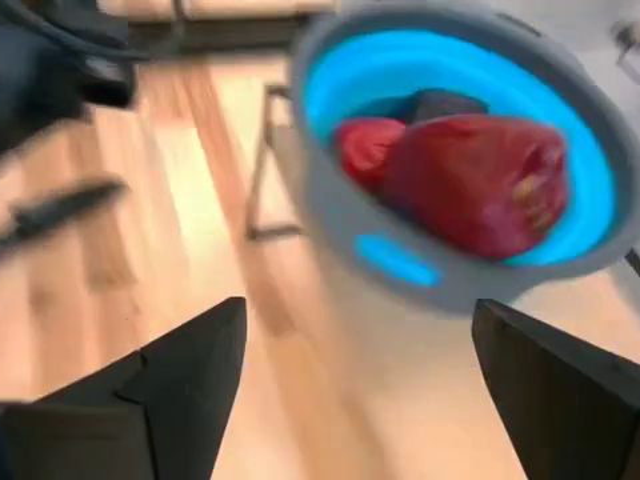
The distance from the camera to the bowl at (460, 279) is 17.7 cm.
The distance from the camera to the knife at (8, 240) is 36.5 cm.
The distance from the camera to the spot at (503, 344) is 9.1 cm.
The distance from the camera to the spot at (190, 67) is 53.7 cm.
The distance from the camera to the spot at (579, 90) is 27.0 cm.
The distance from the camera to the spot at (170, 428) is 6.6 cm.
